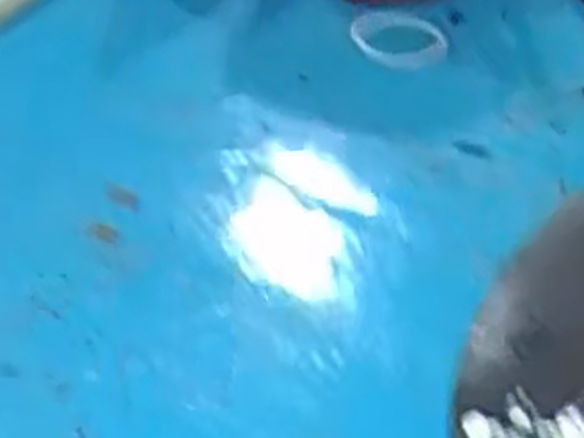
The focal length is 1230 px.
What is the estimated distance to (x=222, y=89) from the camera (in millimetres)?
525

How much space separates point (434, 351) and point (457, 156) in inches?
4.65

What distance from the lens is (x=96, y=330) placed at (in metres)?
0.399

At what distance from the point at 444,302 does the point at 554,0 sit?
0.262m

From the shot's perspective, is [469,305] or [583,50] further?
[583,50]

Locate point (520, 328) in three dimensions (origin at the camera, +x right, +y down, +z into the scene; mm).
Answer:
(78, 37, 416)

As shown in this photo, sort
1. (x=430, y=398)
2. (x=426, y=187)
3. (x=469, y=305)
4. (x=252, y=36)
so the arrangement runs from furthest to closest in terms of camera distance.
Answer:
(x=252, y=36), (x=426, y=187), (x=469, y=305), (x=430, y=398)

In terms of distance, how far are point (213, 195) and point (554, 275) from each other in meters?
0.129

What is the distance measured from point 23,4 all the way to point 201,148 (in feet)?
0.424

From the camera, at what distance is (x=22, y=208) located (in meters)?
0.442

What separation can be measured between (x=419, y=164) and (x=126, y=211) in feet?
0.396

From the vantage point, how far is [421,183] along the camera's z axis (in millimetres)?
483

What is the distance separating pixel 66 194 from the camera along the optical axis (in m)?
0.453

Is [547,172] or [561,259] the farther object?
[547,172]

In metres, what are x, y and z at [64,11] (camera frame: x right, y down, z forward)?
(-0.102, -0.093, 0.557)

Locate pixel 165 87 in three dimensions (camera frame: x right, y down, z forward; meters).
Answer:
(-0.052, -0.055, 0.515)

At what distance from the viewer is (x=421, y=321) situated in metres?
0.418

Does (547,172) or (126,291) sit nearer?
(126,291)

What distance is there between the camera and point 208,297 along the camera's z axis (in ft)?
1.393

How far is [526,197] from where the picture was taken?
476 millimetres

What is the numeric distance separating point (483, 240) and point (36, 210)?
0.162 metres

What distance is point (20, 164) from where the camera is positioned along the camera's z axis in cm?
46.4

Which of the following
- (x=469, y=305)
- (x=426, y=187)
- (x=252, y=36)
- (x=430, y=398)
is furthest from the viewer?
(x=252, y=36)
